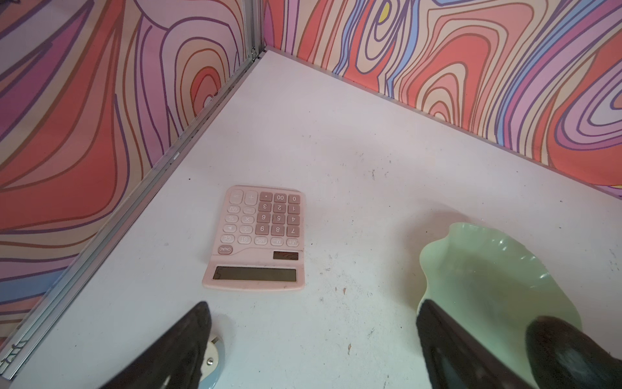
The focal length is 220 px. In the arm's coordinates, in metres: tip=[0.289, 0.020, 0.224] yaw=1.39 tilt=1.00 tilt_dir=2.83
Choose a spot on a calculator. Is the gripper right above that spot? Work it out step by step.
Calculator: at (258, 249)
Spot straight below the gripper: (277, 323)
Offset right in the picture: about -0.033 m
Offset up in the picture: about 0.080 m
Picture right, in the arm's axes = (cos(yaw), sin(yaw)) = (cos(1.39), sin(1.39)) = (0.180, 0.984)
Picture up, in the arm's axes = (-sin(yaw), cos(yaw)) = (-0.984, 0.180)
Move = offset right * picture right + offset up * picture up = -0.033 * (0.180, 0.984) + 0.080 * (-0.984, 0.180) = (-0.085, -0.018) m
Goal = tip + move = (0.289, 0.020) + (-0.085, -0.018) = (0.204, 0.002) m
Distance to move = sqrt((-0.085)^2 + (-0.018)^2) = 0.087 m
Lined up (within 0.02 m)? 0.087 >= 0.02, so no
